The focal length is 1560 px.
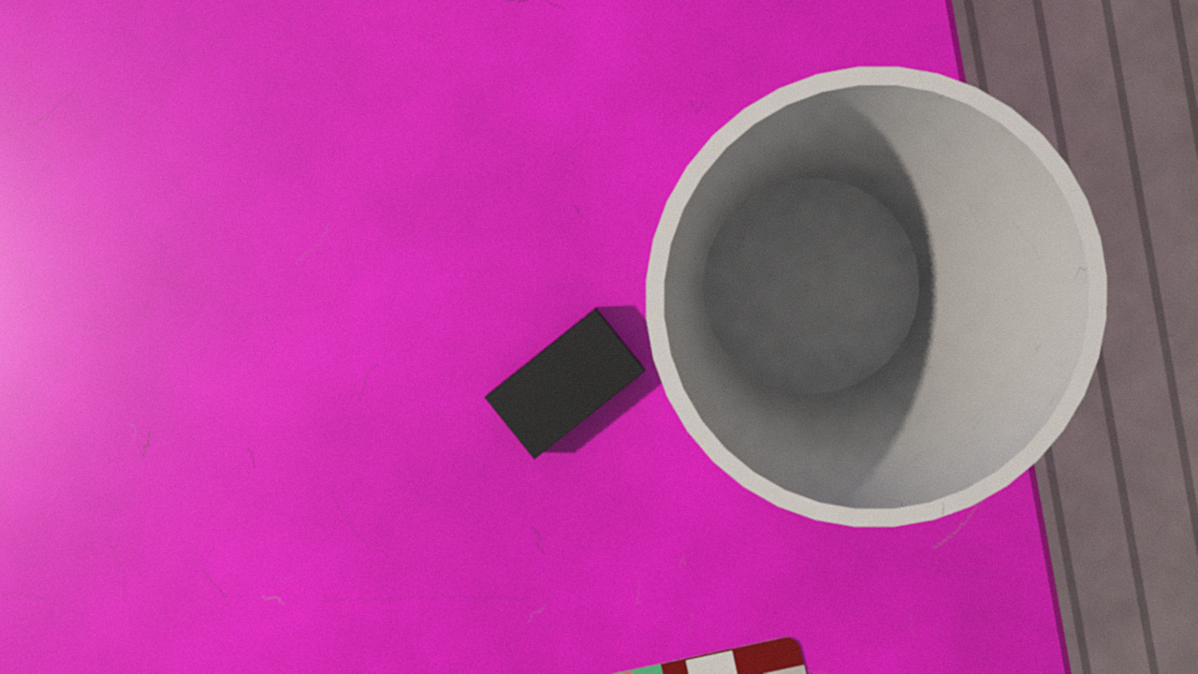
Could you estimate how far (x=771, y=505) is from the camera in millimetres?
352

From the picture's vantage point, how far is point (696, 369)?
289 millimetres

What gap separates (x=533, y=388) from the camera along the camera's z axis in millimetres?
338

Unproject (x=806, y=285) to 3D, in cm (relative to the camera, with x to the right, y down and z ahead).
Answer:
(4.6, -1.1, 34.5)

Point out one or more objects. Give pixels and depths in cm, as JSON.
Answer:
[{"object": "cup", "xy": [876, 296], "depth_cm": 34.5}]

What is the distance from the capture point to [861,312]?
345 mm

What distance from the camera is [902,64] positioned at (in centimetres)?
34.6

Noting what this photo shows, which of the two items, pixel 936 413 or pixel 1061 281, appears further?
pixel 936 413

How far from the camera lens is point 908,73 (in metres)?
0.258

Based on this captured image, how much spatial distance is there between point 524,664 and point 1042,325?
14.5 centimetres

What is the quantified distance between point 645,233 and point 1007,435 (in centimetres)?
10.7

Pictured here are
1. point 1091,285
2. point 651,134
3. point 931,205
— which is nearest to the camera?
point 1091,285

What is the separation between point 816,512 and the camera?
262mm

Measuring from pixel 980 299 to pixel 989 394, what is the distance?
0.090ft

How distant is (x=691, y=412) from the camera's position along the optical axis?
0.856ft

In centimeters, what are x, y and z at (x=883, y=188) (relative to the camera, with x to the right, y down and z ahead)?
(6.1, -3.2, 33.3)

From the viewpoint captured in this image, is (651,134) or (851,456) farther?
(651,134)

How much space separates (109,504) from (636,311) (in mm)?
127
